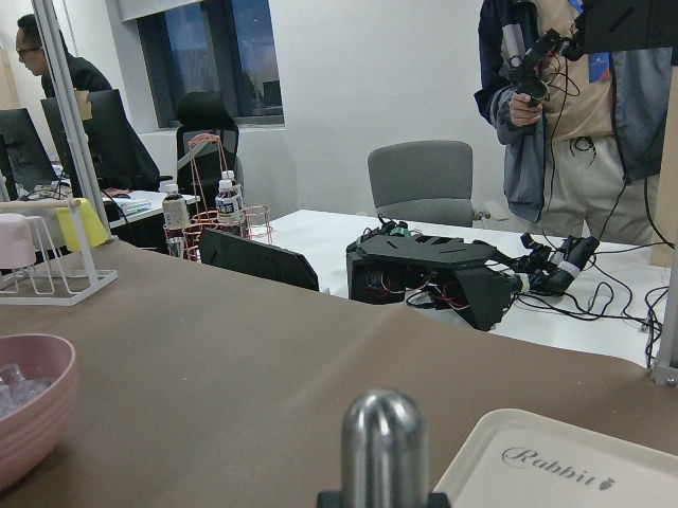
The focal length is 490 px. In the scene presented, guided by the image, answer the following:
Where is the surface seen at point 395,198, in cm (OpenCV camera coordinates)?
(24.0, -23.5, 212.3)

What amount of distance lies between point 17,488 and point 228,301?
0.40 m

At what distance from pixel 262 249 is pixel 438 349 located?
0.43 meters

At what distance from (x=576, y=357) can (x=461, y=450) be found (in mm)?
216

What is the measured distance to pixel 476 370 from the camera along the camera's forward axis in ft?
1.84

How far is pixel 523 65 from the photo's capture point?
1103mm

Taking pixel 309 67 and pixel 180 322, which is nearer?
pixel 180 322

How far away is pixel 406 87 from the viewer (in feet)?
8.75

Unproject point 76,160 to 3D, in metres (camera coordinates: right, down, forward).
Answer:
(-0.610, -0.214, 1.132)

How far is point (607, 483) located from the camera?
39.6 cm

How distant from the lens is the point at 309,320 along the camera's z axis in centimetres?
72.1

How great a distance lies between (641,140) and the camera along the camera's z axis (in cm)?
126.9

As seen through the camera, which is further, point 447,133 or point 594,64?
point 447,133

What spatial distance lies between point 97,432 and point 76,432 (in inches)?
0.98

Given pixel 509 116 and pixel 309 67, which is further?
pixel 309 67

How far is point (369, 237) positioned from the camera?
3.429ft

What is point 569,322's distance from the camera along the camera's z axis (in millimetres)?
843

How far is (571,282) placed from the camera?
0.89 m

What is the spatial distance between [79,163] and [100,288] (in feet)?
1.22

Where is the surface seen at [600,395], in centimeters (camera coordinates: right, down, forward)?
(26.6, 14.6, 50.0)

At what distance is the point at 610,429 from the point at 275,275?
1.975ft

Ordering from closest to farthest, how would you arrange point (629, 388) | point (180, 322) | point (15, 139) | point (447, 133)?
1. point (629, 388)
2. point (180, 322)
3. point (15, 139)
4. point (447, 133)

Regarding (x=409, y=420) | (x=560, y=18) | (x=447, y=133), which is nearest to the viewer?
(x=409, y=420)
